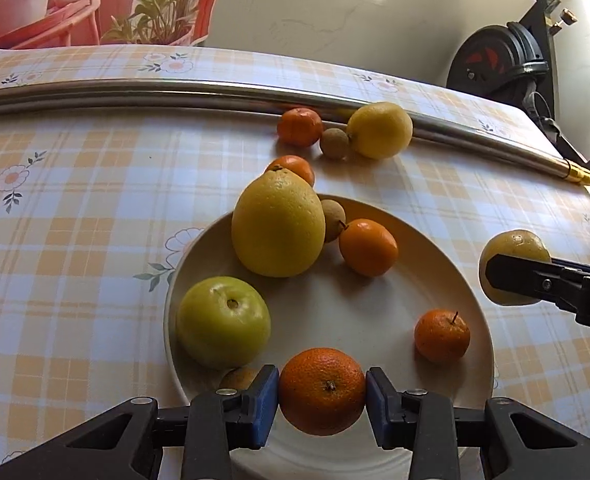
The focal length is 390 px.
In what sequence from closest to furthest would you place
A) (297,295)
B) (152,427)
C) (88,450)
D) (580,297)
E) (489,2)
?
1. (88,450)
2. (152,427)
3. (580,297)
4. (297,295)
5. (489,2)

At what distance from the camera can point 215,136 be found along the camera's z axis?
0.33 meters

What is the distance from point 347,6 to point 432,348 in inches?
56.37

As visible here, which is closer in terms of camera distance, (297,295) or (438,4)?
(297,295)

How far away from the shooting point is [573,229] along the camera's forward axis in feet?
1.28

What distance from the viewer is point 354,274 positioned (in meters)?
0.26

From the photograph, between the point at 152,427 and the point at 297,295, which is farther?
the point at 297,295

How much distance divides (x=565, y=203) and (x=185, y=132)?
47.0 centimetres

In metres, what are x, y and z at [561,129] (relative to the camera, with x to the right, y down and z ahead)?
(0.951, -0.433, 1.122)

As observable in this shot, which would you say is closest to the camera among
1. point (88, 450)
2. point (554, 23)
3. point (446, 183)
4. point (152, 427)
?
point (88, 450)

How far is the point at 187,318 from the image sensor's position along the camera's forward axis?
6.90 inches

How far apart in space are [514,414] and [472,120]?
20.39 inches

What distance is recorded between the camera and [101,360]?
190mm

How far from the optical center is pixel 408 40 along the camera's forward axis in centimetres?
140.6

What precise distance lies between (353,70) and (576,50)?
1176mm

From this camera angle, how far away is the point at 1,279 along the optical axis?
202 millimetres

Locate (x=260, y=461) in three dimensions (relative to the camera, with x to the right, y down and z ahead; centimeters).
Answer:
(-1.8, 10.3, 16.0)

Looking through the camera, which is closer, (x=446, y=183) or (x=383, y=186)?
(x=383, y=186)

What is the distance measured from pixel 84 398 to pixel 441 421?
181 mm

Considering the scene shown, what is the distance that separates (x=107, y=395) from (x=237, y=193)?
6.84 inches

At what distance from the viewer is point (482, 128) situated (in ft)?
1.61

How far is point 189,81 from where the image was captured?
33.6 cm

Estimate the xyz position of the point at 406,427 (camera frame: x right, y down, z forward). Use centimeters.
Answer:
(3.0, 5.0, 9.2)
